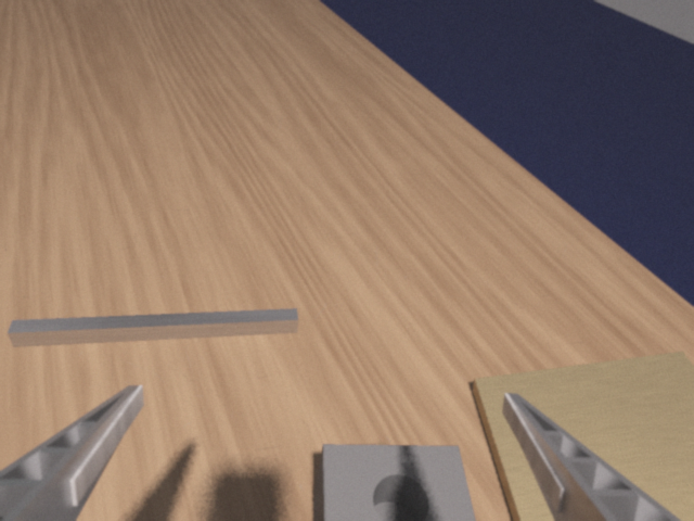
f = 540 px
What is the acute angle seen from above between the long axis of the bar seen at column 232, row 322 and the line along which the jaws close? 10 deg
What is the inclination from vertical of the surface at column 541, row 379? 78 deg
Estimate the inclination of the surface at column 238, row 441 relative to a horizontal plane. 0 deg
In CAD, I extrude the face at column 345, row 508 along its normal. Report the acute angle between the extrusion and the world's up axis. 0 deg
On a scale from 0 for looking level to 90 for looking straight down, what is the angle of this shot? 40 deg
